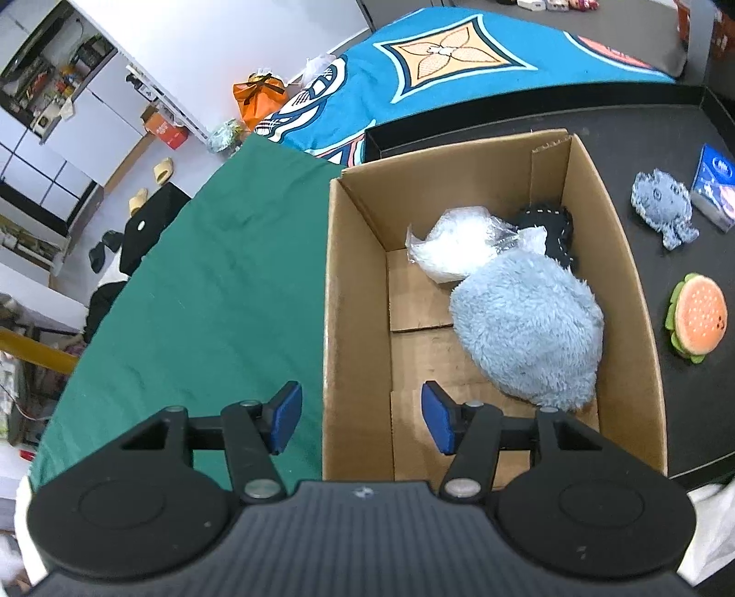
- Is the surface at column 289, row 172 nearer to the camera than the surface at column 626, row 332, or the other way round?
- The surface at column 626, row 332
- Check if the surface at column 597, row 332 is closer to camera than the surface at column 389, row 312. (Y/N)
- Y
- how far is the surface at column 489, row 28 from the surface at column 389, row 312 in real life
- 43.7 cm
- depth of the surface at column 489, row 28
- 33.7 cm
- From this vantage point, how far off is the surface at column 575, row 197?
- 17.0 cm
